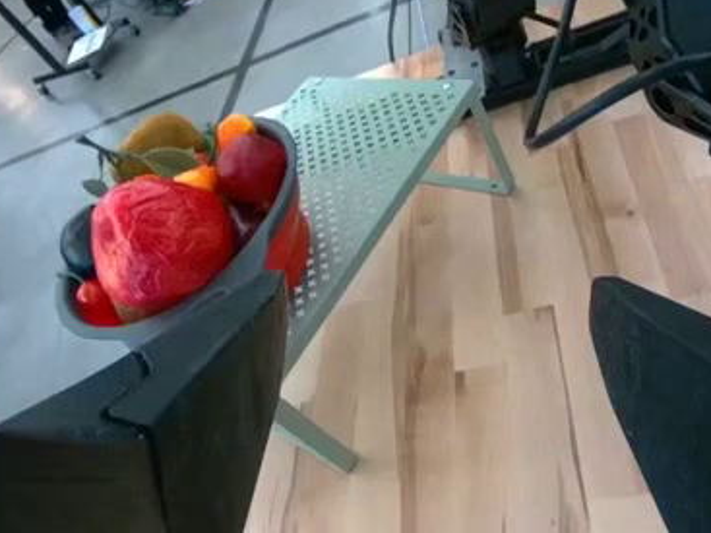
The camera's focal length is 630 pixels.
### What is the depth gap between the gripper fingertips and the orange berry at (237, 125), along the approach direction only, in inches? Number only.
14.1

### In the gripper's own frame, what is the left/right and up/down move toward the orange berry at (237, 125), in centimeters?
left by 12.0 / down by 5.9

